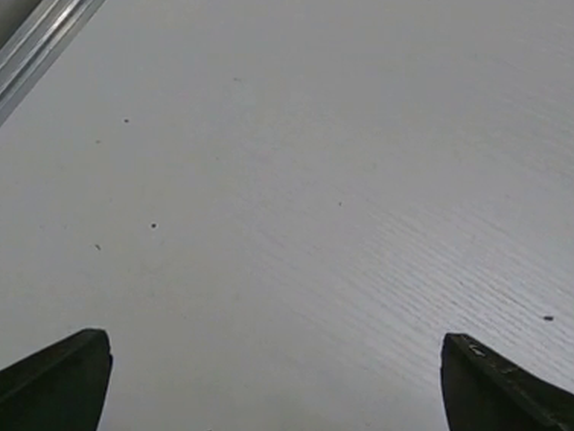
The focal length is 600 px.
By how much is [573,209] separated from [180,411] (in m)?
0.20

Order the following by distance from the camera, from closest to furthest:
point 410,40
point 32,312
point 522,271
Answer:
point 522,271, point 32,312, point 410,40

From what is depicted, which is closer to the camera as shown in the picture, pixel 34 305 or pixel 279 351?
pixel 279 351

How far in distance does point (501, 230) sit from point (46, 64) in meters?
0.25

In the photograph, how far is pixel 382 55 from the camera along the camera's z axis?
0.31 m

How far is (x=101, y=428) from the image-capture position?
0.26m

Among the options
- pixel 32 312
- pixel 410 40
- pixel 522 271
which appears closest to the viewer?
pixel 522 271

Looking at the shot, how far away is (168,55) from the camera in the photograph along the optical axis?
323 millimetres

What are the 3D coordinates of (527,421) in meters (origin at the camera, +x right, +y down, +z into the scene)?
(0.037, 0.032, 0.089)

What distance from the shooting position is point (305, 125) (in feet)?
0.98

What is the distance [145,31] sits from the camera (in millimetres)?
330

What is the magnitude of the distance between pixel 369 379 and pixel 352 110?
0.13 metres

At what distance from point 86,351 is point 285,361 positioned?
0.14m

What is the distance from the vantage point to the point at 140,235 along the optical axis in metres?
0.29

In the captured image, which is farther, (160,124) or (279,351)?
(160,124)

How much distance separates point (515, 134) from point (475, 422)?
19.8cm

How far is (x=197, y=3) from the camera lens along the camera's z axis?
33.2 centimetres

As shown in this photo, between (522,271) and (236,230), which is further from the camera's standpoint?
(236,230)

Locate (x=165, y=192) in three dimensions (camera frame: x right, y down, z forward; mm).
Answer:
(-59, -11, 295)

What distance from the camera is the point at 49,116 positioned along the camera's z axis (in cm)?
31.8

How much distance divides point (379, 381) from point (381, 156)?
0.11 metres

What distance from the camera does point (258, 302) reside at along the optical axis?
27.1 centimetres

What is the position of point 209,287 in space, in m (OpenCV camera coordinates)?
(-0.036, 0.033, 0.276)
